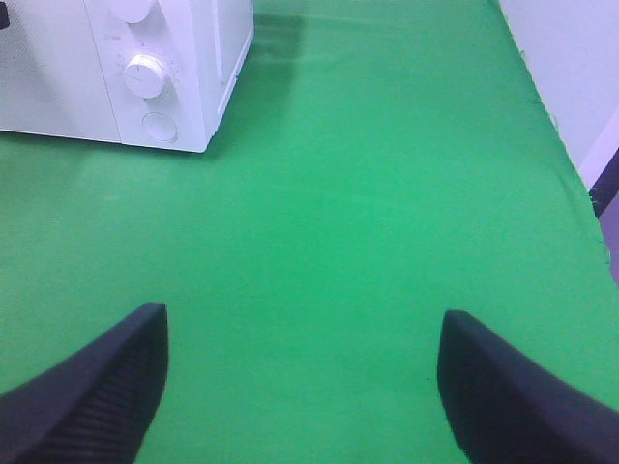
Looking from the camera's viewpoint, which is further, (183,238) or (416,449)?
(183,238)

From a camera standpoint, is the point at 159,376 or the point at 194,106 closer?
the point at 159,376

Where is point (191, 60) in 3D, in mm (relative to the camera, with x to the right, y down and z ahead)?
(-110, -143, 452)

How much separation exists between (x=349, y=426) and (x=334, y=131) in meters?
0.35

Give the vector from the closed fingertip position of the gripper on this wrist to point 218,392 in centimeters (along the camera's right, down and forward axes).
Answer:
(-6.8, 10.2, 24.0)

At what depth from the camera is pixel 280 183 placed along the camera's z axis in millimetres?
523

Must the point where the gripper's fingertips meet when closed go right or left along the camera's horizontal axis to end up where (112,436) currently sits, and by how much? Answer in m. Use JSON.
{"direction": "left", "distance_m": 0.033}

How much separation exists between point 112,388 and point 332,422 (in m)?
0.30

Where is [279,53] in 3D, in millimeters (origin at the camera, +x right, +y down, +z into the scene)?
(-45, -237, 717)

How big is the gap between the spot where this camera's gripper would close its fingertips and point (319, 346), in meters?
0.28

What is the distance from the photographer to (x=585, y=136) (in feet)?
1.87

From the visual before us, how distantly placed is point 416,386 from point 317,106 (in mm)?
379

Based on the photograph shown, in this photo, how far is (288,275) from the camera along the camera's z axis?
437mm

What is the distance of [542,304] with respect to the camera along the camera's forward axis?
17.05 inches

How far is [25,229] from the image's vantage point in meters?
0.46

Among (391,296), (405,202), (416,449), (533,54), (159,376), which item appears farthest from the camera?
(533,54)

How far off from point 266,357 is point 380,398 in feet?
0.30

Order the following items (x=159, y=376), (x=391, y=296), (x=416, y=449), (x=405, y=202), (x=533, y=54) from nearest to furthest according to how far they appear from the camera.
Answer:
(x=159, y=376), (x=416, y=449), (x=391, y=296), (x=405, y=202), (x=533, y=54)

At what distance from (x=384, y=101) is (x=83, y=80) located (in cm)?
36.2

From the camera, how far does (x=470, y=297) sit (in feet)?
1.42

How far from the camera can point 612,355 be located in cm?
40.1

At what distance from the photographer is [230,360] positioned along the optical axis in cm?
37.9

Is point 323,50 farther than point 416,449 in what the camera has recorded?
Yes

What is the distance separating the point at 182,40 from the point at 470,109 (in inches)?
15.20

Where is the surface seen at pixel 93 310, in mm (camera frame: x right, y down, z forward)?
(-178, 80, 402)

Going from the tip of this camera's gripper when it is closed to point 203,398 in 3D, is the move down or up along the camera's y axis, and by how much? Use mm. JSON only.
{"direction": "down", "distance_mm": 105}

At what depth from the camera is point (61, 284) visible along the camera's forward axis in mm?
418
